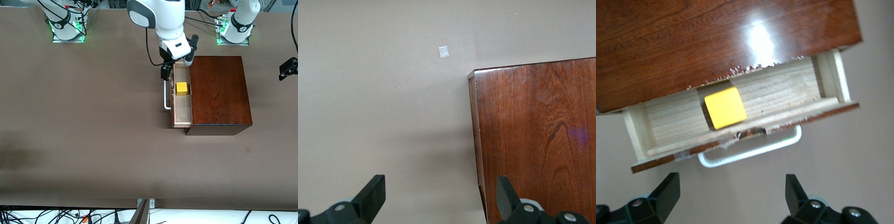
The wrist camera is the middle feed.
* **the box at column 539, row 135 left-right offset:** right by 175 mm
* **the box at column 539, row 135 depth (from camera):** 361 mm
